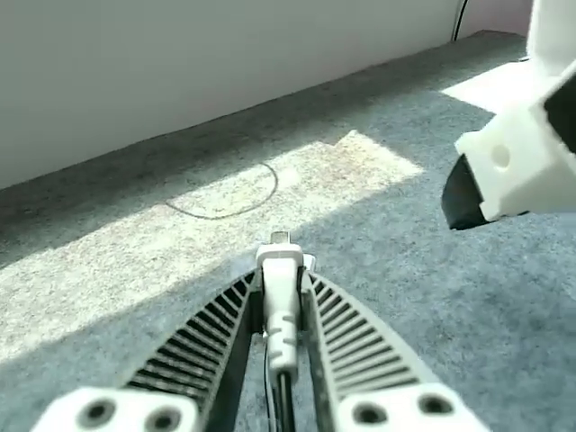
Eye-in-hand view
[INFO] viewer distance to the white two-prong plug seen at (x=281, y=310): 121 millimetres
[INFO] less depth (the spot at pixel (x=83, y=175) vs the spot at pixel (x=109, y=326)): the spot at pixel (x=109, y=326)
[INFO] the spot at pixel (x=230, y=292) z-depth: 116 millimetres
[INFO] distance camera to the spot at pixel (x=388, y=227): 299 millimetres
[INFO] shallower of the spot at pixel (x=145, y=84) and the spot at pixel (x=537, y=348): the spot at pixel (x=537, y=348)
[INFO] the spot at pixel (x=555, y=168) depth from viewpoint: 133 millimetres
